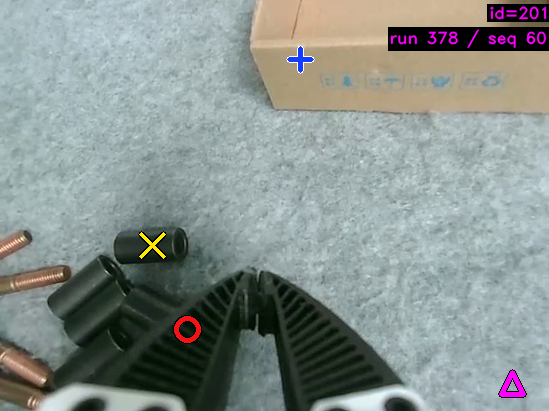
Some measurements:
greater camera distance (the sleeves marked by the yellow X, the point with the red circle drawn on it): the sleeves marked by the yellow X
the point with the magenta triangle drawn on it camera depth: 0.154 m
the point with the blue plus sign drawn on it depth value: 0.188 m
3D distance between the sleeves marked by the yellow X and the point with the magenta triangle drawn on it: 0.171 m
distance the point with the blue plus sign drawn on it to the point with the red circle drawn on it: 0.140 m
